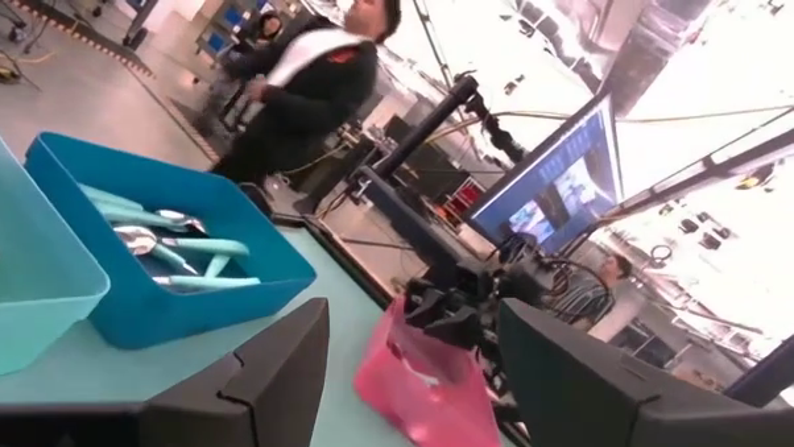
How should the TCP move vertically in its camera image, up or down, to point straight at the blue bin near (148, 315)?
Answer: Down
Give me the side offset to the blue bin near (148, 315), measured from the fingertips.
Answer: 6.8 inches left
What's the approach distance from the fingertips to the blue bin near (148, 315)?
Answer: 6.7 inches
